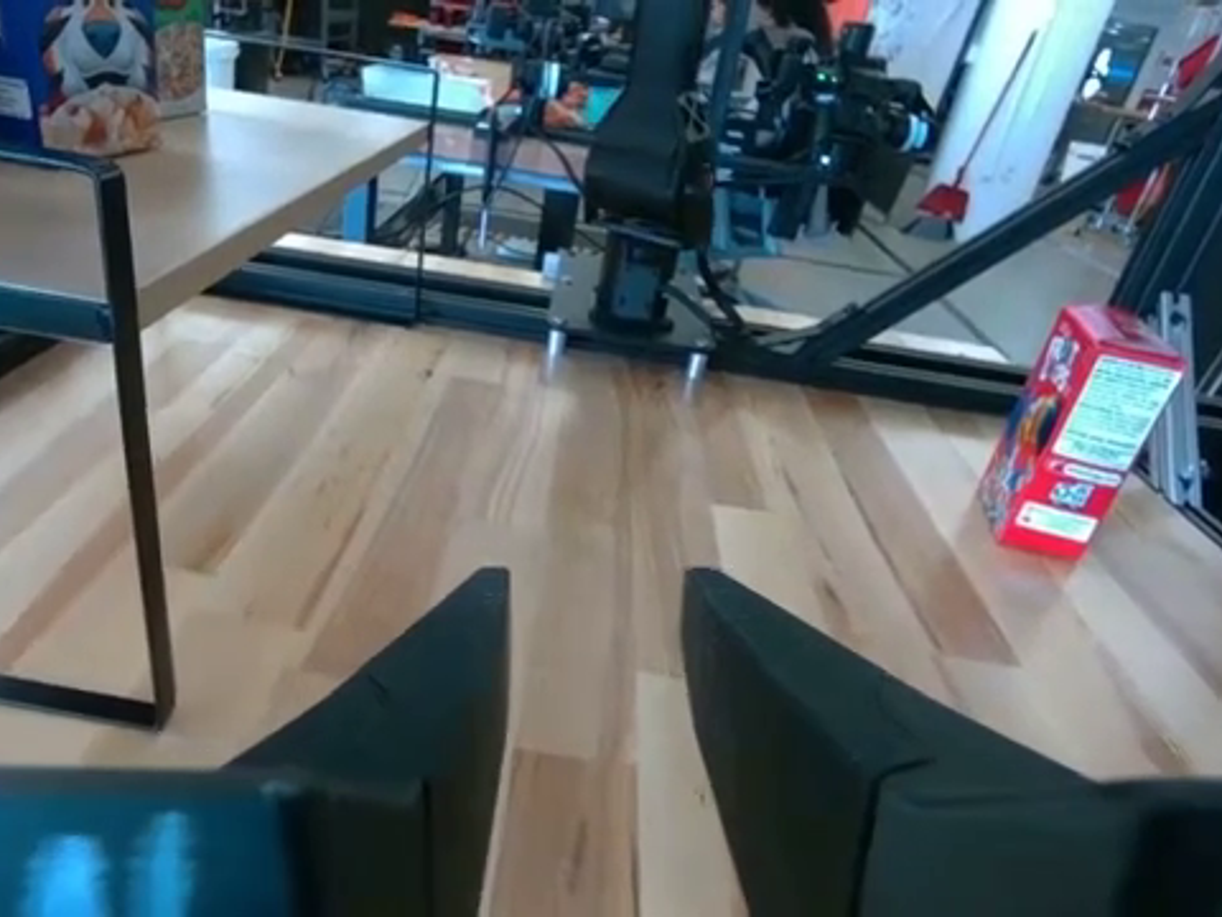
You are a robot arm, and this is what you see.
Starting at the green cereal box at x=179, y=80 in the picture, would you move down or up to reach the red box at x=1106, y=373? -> Down.
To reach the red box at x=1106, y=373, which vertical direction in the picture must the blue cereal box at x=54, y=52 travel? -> Down.
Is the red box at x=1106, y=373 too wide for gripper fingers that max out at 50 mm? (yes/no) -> Yes.
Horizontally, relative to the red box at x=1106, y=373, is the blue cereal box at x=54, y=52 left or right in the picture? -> Left.
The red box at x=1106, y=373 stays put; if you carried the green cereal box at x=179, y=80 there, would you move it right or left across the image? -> Right.
